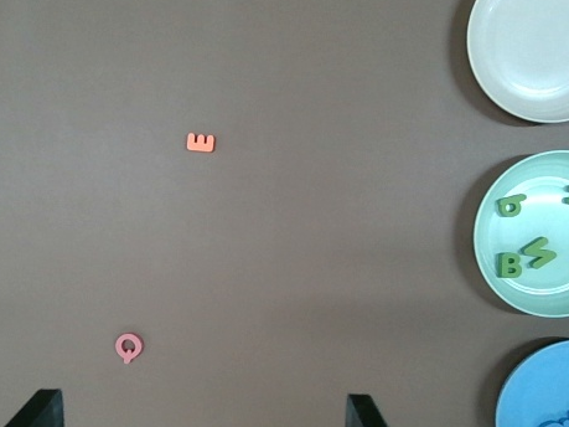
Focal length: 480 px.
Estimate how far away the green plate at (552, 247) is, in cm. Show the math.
True size ≈ 19.7 cm
Opposite edges: (551, 152), (551, 317)
Size in pixels = 317 - 152 = 165 px
Distance = focal length * true size / size in pixels = 480 * 19.7 / 165 = 57.3 cm
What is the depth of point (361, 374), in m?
0.606
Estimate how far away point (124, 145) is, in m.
0.592
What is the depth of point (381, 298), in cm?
59.9
